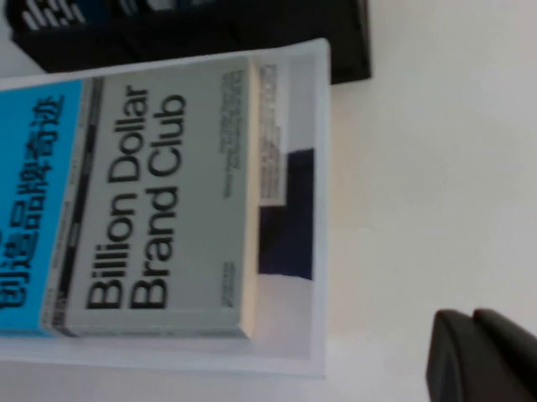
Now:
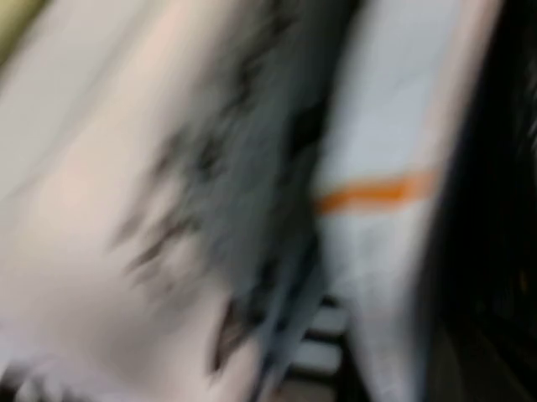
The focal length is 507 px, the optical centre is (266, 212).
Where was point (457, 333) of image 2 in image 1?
on the gripper
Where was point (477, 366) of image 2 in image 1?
on the gripper
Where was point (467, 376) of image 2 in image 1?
on the gripper
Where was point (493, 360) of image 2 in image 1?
on the gripper
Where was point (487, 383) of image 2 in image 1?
on the gripper
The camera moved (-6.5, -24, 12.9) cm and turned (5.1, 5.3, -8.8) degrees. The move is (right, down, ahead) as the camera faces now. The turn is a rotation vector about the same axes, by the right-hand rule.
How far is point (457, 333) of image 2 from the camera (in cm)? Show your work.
Match in image 1: it moves with the camera, so can't triangulate
Depth: about 10.2 cm
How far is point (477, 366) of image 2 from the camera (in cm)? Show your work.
Match in image 1: it moves with the camera, so can't triangulate
Depth: about 8.9 cm
